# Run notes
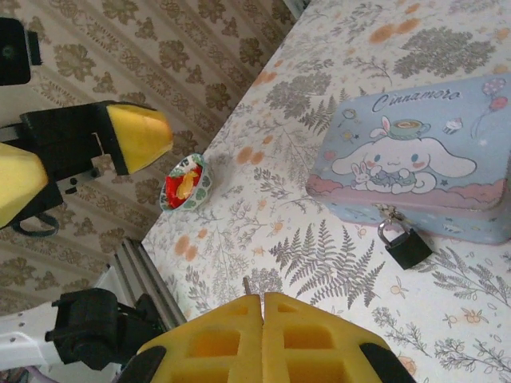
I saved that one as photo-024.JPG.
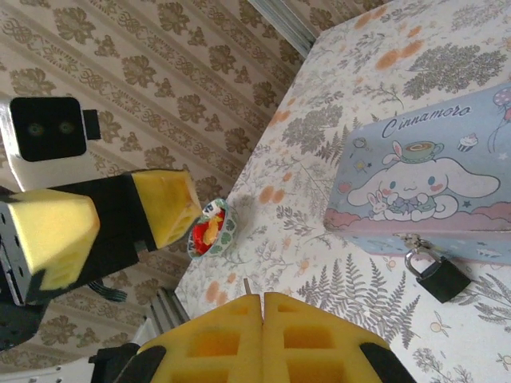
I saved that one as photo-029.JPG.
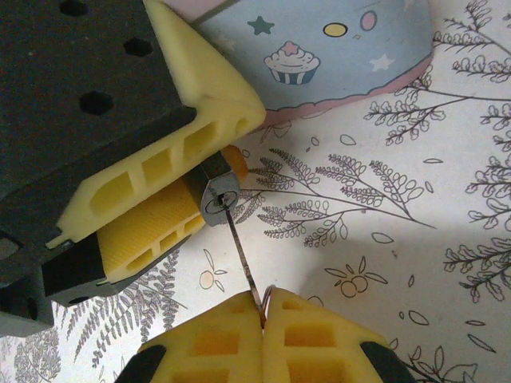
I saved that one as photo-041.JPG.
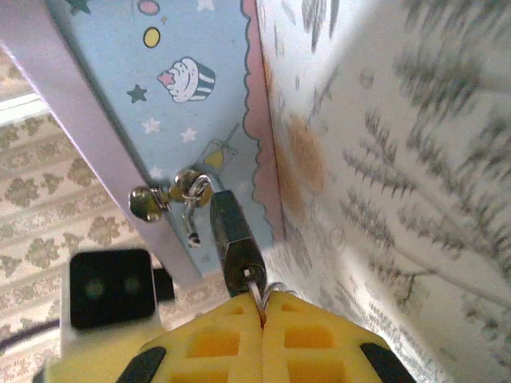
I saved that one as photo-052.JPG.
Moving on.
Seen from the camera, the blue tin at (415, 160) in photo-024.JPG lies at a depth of 10.6 inches.
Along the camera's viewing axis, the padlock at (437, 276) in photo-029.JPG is 10.3 inches out.
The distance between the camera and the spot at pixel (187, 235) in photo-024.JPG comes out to 22.8 inches.
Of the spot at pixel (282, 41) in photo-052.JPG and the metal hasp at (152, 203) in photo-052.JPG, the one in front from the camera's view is the spot at pixel (282, 41) in photo-052.JPG.
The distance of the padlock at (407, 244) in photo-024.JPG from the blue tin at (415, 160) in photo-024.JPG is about 3.1 inches.
